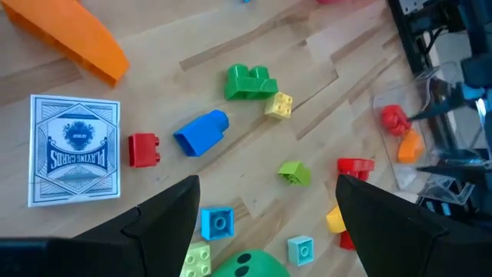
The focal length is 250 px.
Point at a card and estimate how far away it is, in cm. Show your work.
Location: (74, 146)
Edge pixels: (74, 98), (74, 201)
Size in pixels = 201 - 98 = 103 px
Real size ~ 9.0 cm
Distance from the camera = focal length * real size / size in pixels = 250 * 9.0 / 103 = 21.8 cm
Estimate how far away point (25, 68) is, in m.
0.214
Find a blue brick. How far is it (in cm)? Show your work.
Location: (217, 216)
Edge pixels: (201, 223), (233, 223)
Size in pixels = 233 - 201 = 32 px
Real size ~ 3.6 cm
Distance from the camera = focal length * real size / size in pixels = 250 * 3.6 / 32 = 28.1 cm
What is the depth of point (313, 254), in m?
0.358
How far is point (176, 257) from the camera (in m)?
0.081
